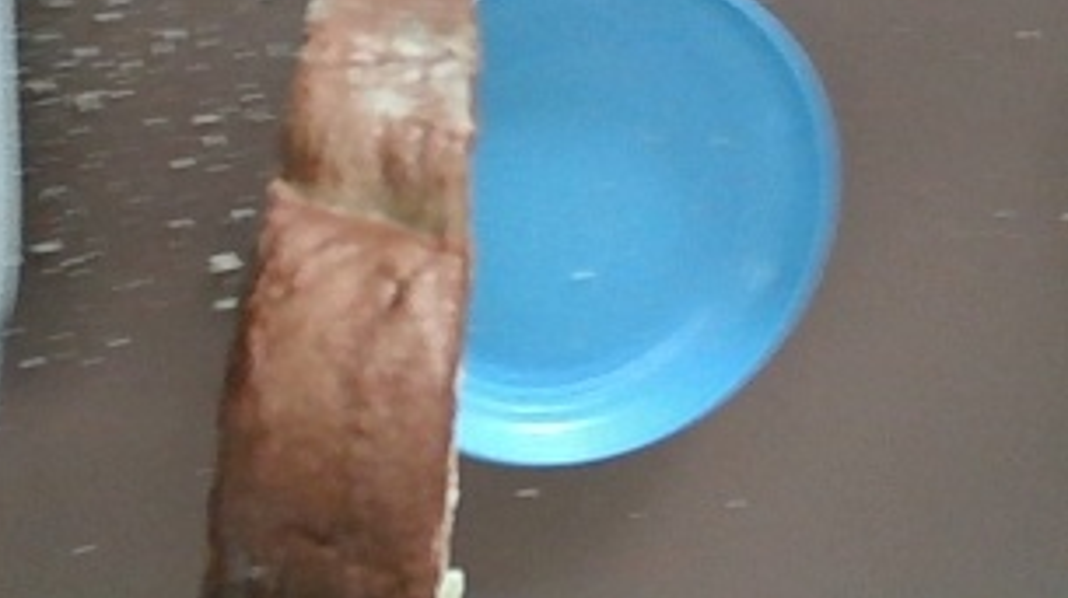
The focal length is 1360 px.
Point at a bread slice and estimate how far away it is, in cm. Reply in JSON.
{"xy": [330, 589], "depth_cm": 9.4}
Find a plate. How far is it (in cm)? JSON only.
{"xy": [656, 155], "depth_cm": 51.2}
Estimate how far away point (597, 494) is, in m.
0.564
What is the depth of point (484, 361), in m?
0.524
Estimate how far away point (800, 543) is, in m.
0.601
